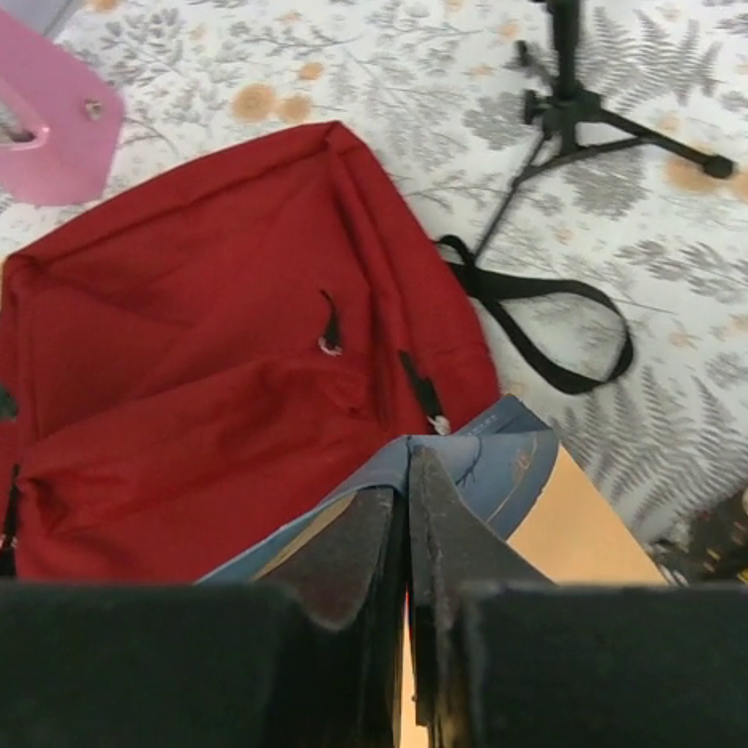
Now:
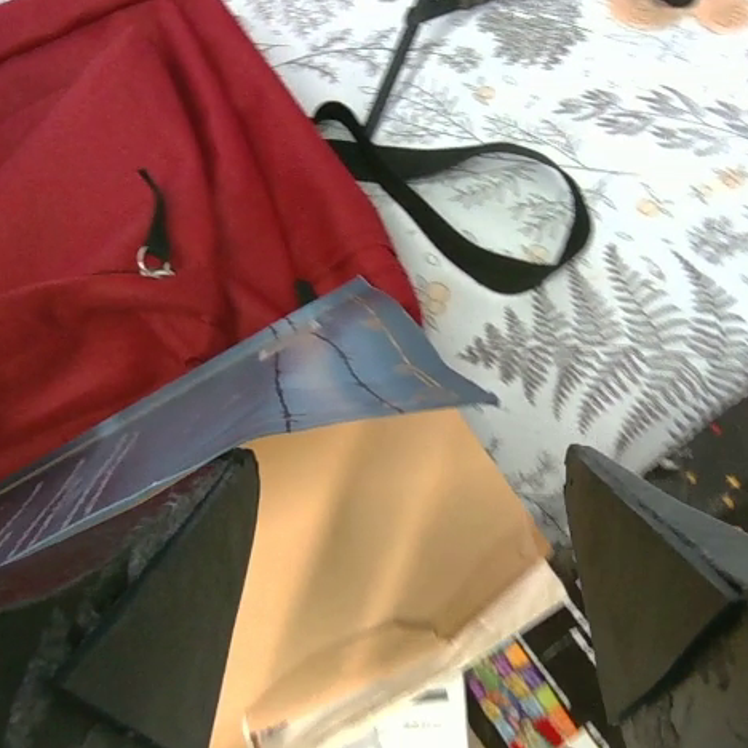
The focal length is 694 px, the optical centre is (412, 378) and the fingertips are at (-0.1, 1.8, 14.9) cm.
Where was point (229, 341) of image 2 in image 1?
[376, 405]
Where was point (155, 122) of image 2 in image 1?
[329, 250]
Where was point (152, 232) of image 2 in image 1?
[328, 326]
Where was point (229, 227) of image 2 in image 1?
[378, 325]
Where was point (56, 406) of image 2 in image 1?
[266, 446]
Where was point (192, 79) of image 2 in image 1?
[354, 218]
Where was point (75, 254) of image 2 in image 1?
[280, 340]
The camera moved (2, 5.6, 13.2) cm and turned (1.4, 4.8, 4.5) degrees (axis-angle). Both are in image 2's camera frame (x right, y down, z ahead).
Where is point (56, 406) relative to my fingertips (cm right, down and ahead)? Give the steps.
Same point in image 1: (266, 446)
Lens distortion: small
With the camera's turn undone = (266, 446) rotated by (-1.4, -4.8, -4.5) degrees = (210, 479)
Parallax in x = 210 - 56 = 154 px
Pixels from centre = 210 - 412 = -202 px
Depth = (focal length * move right - pixels from centre * move ahead) / parallax = (694 * 2 - (-202) * 13.2) / 154 = (1388 - (-2666.4)) / 154 = 4054.4 / 154 = 26.3 cm
Right of the camera ≈ -13.6 cm
Down from the camera ≈ 1.1 cm
From the fingertips = (right, down, depth) - fingertips = (-13.6, 1.1, 26.3) - (-0.1, 1.8, 14.9) = (-13.5, -0.7, 11.4) cm
Between the fingers? no
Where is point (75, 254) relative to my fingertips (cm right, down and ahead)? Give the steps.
Same point in image 1: (280, 340)
Lens distortion: small
With the camera's turn undone = (280, 340) rotated by (-1.4, -4.8, -4.5) degrees = (217, 369)
Parallax in x = 217 - 75 = 142 px
Pixels from centre = 217 - 412 = -195 px
Depth = (focal length * move right - pixels from centre * move ahead) / parallax = (694 * 2 - (-195) * 13.2) / 142 = (1388 - (-2574)) / 142 = 3962 / 142 = 27.9 cm
Right of the camera ≈ -13.7 cm
Down from the camera ≈ -5.0 cm
From the fingertips = (right, down, depth) - fingertips = (-13.7, -5.0, 27.9) - (-0.1, 1.8, 14.9) = (-13.6, -6.8, 13.0) cm
Between the fingers? no
